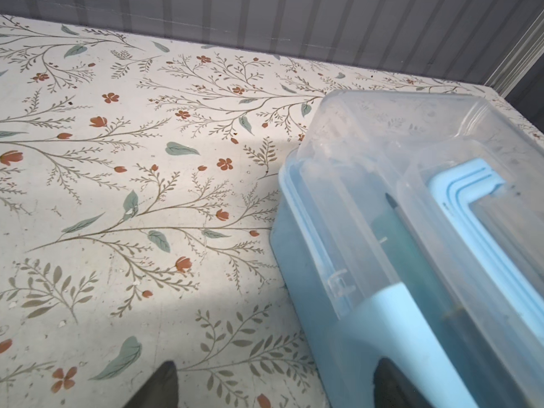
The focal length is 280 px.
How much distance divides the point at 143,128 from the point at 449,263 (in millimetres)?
284

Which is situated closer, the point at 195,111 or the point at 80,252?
the point at 80,252

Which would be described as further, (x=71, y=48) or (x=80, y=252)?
(x=71, y=48)

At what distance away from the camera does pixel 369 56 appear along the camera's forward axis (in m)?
0.55

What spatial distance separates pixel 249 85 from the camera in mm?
386

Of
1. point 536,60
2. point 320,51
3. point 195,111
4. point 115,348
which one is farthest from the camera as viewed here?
point 536,60

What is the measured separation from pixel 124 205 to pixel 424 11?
57.7cm

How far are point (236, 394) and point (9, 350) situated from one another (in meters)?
0.13

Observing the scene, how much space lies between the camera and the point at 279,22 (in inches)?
18.60

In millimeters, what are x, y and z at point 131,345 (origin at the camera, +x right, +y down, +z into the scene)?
(-85, 80, 170)

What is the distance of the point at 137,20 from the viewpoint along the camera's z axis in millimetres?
431

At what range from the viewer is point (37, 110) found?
27.0 centimetres

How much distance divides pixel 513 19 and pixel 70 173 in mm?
781

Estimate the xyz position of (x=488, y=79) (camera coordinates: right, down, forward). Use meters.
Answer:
(0.499, -0.267, 0.651)

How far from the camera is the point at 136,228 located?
8.64 inches

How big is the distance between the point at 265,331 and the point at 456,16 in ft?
2.07

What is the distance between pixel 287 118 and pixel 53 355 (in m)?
0.30

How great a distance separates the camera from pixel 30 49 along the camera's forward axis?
324 mm

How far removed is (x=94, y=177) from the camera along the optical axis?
0.24 meters

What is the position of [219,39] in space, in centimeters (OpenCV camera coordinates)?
(-8.5, -25.0, 47.2)

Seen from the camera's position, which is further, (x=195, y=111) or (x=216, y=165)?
(x=195, y=111)

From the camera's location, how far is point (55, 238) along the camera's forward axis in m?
0.20

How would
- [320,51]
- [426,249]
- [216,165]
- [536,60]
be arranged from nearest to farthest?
1. [426,249]
2. [216,165]
3. [320,51]
4. [536,60]
